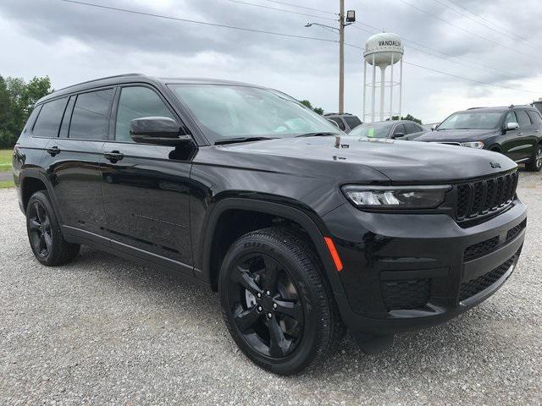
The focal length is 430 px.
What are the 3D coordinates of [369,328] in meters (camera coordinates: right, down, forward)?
(0.48, 0.61, 2.11)

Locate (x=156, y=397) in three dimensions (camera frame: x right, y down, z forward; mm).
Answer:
(-611, 1034, 2309)

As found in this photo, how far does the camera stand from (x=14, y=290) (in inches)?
155

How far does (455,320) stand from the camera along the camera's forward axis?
3.03 metres

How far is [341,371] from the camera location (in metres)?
2.49

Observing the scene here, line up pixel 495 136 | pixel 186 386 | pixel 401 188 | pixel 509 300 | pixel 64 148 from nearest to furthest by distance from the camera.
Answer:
pixel 401 188, pixel 186 386, pixel 509 300, pixel 64 148, pixel 495 136

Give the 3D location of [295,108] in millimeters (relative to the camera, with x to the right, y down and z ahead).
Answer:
(216, -816, 3750)

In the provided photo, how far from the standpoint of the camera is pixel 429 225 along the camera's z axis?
2004mm

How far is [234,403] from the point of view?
224 cm

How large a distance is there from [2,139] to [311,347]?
75084 mm

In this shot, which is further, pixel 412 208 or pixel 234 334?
pixel 234 334

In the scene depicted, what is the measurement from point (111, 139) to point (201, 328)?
166 cm

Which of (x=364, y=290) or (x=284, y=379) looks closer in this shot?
(x=364, y=290)

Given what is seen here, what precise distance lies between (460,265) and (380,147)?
32.9 inches

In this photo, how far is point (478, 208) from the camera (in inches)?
89.6

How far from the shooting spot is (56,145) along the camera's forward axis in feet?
13.5

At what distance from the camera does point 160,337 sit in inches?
116

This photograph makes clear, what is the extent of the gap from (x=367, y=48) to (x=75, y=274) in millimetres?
31809

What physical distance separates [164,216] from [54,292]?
1649 millimetres

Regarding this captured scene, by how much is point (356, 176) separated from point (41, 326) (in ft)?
8.47

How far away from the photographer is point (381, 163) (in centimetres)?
211

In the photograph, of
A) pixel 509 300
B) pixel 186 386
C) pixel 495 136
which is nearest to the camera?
pixel 186 386

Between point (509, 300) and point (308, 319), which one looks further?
point (509, 300)
